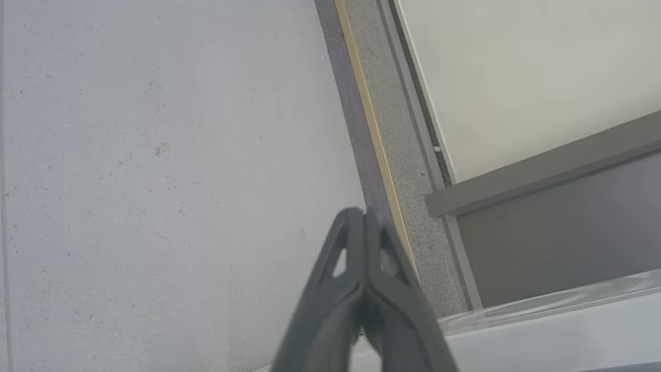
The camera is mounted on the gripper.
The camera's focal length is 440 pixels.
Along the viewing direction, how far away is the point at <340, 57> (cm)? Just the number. 147
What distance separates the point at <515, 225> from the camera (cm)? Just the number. 134
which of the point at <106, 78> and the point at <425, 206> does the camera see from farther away point at <425, 206>
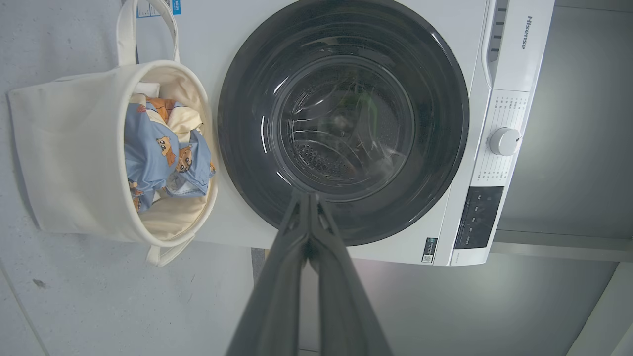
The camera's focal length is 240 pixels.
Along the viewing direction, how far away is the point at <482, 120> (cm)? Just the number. 46
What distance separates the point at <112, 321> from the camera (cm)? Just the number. 52
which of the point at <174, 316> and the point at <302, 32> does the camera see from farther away point at <174, 316>
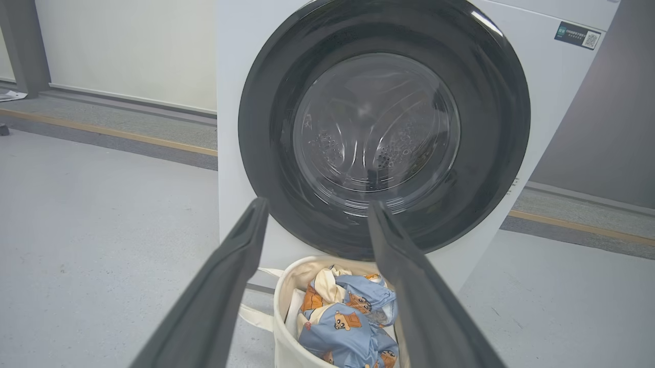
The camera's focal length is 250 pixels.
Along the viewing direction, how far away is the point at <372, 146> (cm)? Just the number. 49
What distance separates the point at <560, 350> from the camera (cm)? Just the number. 67
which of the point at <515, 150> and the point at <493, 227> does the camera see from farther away point at <493, 227>
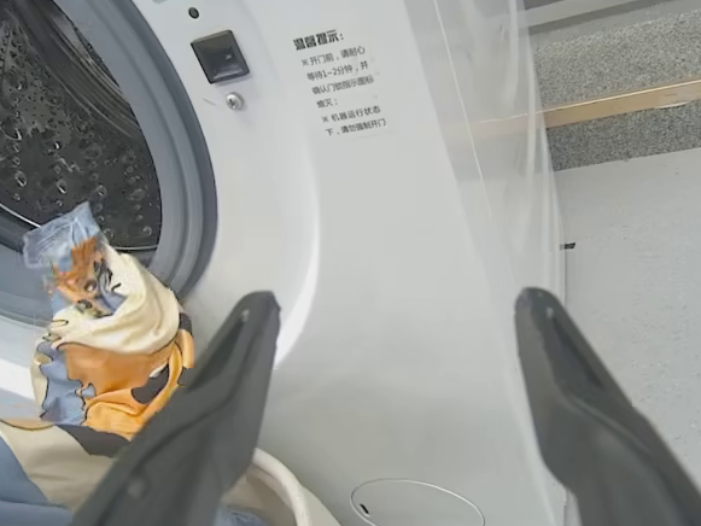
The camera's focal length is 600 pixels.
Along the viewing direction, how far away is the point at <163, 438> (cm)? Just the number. 8
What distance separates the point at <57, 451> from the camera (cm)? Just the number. 33
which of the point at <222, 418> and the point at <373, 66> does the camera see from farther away point at <373, 66>
